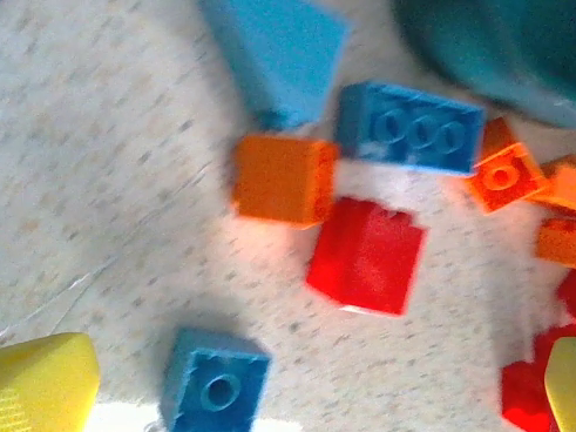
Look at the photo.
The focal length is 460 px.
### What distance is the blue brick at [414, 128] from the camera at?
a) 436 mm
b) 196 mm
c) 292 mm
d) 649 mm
b

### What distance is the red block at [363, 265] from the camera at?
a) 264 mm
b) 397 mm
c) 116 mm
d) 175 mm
d

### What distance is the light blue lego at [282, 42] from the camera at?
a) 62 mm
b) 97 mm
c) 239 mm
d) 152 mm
d

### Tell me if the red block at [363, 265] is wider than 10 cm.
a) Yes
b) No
b

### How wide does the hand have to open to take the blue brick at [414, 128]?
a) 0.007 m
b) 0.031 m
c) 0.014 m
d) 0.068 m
b

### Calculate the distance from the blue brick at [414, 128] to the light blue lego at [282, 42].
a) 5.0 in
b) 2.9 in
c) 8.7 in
b

